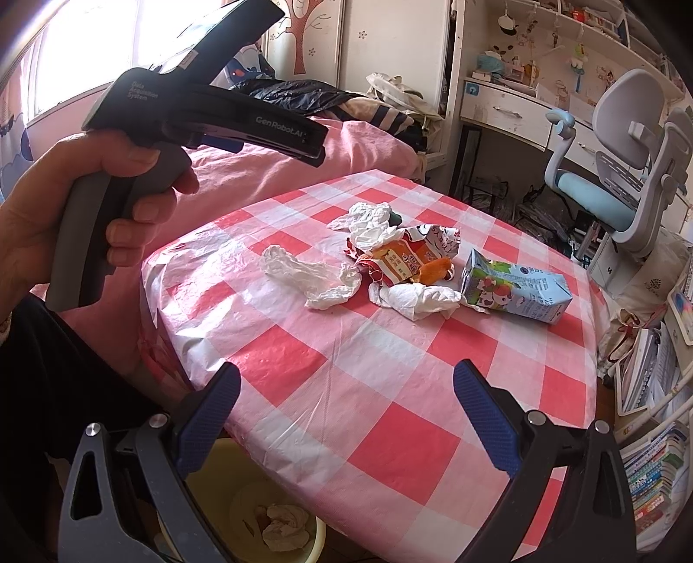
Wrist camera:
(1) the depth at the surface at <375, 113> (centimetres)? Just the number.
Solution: 70
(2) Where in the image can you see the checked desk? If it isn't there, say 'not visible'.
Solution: <389, 433>
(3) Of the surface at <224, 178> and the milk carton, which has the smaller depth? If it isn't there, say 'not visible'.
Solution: milk carton
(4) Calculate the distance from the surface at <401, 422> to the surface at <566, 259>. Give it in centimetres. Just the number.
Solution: 42
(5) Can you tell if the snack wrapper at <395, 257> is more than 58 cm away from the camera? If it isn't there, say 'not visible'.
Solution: no
